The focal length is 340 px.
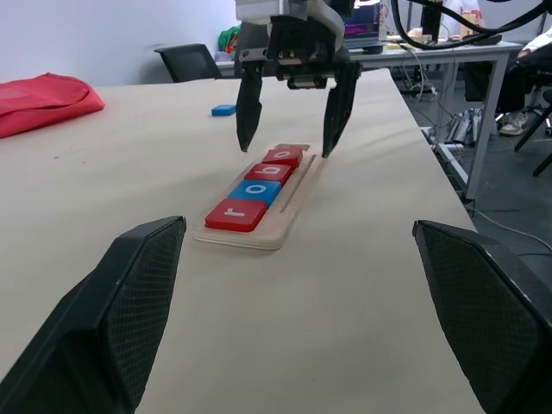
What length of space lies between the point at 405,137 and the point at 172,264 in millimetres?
275

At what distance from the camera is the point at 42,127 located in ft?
1.657

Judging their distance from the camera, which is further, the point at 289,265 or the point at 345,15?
the point at 345,15

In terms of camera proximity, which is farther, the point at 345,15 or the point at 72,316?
the point at 345,15

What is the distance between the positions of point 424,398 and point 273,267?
9.4 cm

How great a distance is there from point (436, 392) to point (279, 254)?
102 millimetres

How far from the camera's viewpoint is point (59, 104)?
0.509 metres

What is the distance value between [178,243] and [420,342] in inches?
3.30

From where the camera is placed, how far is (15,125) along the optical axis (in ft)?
1.527

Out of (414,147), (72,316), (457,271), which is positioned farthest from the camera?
(414,147)

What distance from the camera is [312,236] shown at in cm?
19.4

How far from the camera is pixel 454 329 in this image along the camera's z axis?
8.1cm

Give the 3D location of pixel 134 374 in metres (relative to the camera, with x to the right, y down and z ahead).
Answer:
(-0.028, 0.033, 0.066)

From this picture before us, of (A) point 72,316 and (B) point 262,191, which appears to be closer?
(A) point 72,316

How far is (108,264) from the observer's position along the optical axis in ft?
0.220

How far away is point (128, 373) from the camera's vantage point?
0.063 metres

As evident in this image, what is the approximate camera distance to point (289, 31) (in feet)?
0.779

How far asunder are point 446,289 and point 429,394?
0.030 metres

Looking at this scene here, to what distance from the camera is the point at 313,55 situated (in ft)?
0.804

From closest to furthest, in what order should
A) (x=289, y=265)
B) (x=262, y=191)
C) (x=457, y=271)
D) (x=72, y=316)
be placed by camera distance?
(x=72, y=316) < (x=457, y=271) < (x=289, y=265) < (x=262, y=191)

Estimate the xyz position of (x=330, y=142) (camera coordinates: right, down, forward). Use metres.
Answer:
(0.044, -0.052, 0.272)

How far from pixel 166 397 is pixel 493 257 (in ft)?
0.300

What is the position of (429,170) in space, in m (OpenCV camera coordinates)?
(0.120, -0.029, 0.264)
